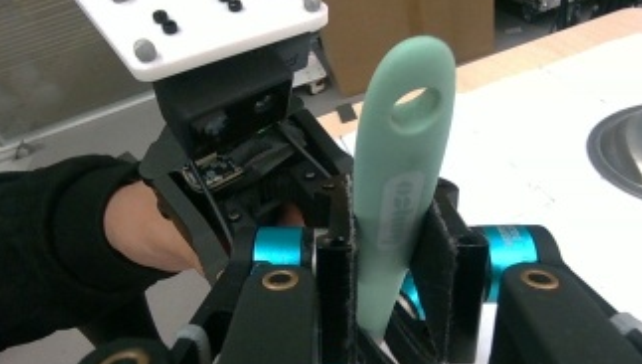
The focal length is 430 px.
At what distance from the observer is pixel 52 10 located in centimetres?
214.4

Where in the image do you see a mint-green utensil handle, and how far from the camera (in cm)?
(404,126), 7.8 cm

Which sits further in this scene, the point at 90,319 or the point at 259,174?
the point at 90,319

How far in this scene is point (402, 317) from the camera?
141 millimetres

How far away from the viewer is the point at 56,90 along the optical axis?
7.595 feet

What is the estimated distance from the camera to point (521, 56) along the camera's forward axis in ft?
1.82

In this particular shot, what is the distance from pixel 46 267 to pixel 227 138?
199mm

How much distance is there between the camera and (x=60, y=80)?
230.2 cm

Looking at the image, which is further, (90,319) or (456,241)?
(90,319)

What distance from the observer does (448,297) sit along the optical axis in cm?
7.8

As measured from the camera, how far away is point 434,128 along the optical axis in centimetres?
7.8

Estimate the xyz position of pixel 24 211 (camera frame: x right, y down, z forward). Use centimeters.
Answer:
(-19.3, 2.0, 28.7)

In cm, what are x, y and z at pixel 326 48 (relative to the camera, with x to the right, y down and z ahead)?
(2.8, -56.9, 186.5)

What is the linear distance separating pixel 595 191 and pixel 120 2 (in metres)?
0.35

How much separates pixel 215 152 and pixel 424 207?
102 millimetres

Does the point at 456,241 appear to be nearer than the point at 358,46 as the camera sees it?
Yes

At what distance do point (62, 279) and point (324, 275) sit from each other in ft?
0.90

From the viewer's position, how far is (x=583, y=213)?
1.052 ft
